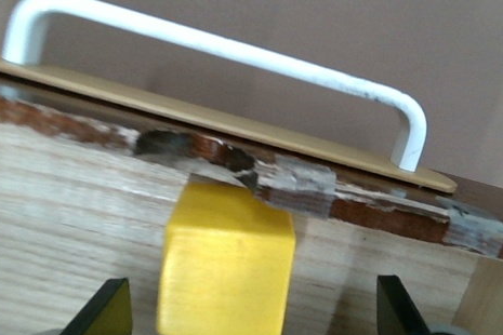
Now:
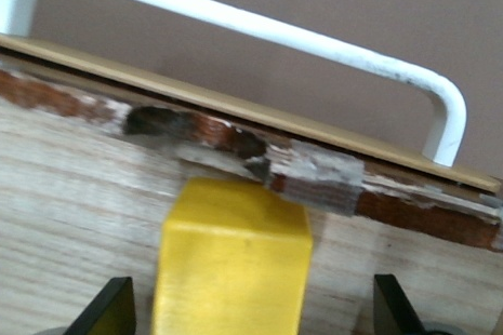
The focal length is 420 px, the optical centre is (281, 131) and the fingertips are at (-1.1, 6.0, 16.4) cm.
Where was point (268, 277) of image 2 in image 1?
[257, 271]
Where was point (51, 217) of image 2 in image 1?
[60, 222]
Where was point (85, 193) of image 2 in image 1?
[91, 199]
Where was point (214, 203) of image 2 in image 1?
[209, 207]
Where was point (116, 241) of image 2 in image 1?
[119, 241]
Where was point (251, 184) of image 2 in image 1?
[241, 189]
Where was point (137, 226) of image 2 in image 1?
[139, 227]
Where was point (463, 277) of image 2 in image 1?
[430, 264]
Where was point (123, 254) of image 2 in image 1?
[127, 253]
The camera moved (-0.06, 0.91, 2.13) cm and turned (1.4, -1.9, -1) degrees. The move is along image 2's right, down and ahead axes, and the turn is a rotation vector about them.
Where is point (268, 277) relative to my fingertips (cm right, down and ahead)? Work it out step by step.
Same point in image 1: (257, 271)
Lens distortion: small
With the camera's turn undone = (257, 271) rotated by (-1.4, 1.9, 1) degrees = (268, 282)
Disparity in y = 282 − 277 = 5 px, too small to triangulate
Depth by eye ≈ 13.5 cm
Right of the camera = (x − centre x) × depth / focal length = (268 − 281) × 13.5 / 420 = -0.4 cm
Down from the camera = (y − centre y) × depth / focal length = (277 − 131) × 13.5 / 420 = 4.7 cm
Offset = (right, down, depth) − fingertips = (-0.4, 4.7, 13.5) − (-1.1, 6.0, 16.4) = (0.7, -1.3, -2.9) cm
Between the fingers? maybe
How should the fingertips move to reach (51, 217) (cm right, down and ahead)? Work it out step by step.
Same point in image 1: (60, 222)
Lens distortion: small
With the camera's turn undone = (60, 222) rotated by (-1.4, 1.9, 1) degrees = (75, 227)
Disparity in x = 75 − 51 = 24 px
Pixels from centre = 75 − 281 = -206 px
Depth = (focal length × move right − pixels from centre × move ahead) / disparity = (420 × (-0.06) − (-206) × 2.13) / 24 = (-25.2 − (-438.78)) / 24 = 413.58 / 24 = 17.2 cm
Right of the camera = (x − centre x) × depth / focal length = (51 − 281) × 17.2 / 420 = -9.4 cm
Down from the camera = (y − centre y) × depth / focal length = (217 − 131) × 17.2 / 420 = 3.5 cm
Offset = (right, down, depth) − fingertips = (-9.4, 3.5, 17.2) − (-1.1, 6.0, 16.4) = (-8.3, -2.5, 0.8) cm
Between the fingers? no
